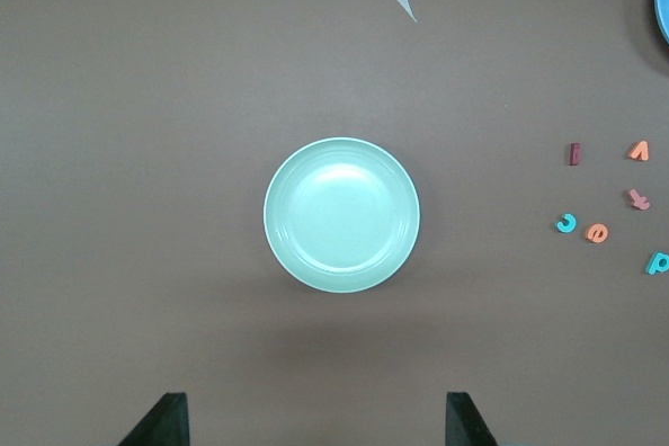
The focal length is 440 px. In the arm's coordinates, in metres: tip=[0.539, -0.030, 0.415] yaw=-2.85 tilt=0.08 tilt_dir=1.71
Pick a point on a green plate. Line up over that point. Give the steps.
Green plate: at (340, 201)
Where the gripper would land: (341, 232)
Error right in the picture: about -0.001 m
Error up in the picture: about 0.042 m
Picture right, in the arm's axes = (cos(yaw), sin(yaw)) = (cos(-2.85), sin(-2.85)) = (-0.958, -0.287)
Picture up, in the arm's axes = (-sin(yaw), cos(yaw)) = (0.287, -0.958)
Move = error right * picture right + error up * picture up = -0.001 * (-0.958, -0.287) + 0.042 * (0.287, -0.958) = (0.013, -0.040) m
New position = tip + move = (0.539, -0.030) + (0.013, -0.040) = (0.552, -0.070) m
Length of the move = sqrt(0.013^2 + (-0.040)^2) = 0.042 m
Lined up already (within 0.02 m)? 0.042 >= 0.02, so no
